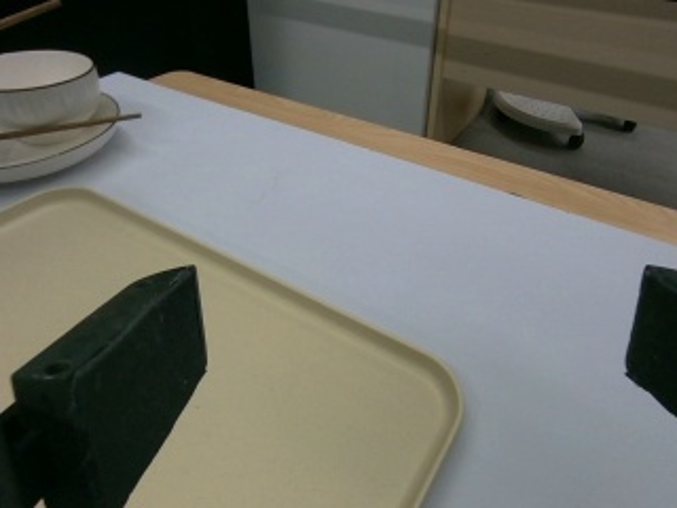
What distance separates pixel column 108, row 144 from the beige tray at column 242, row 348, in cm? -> About 31.7 cm.
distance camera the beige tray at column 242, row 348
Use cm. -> About 28.1 cm.
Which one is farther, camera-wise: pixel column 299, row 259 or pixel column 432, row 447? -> Pixel column 299, row 259.
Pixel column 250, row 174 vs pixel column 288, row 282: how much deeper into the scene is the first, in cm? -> About 13.3 cm.
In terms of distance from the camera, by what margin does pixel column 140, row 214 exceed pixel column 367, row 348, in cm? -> About 9.2 cm.
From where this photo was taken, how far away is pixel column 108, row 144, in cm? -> About 48.6 cm.
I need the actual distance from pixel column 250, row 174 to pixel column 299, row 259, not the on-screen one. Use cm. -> About 13.4 cm.
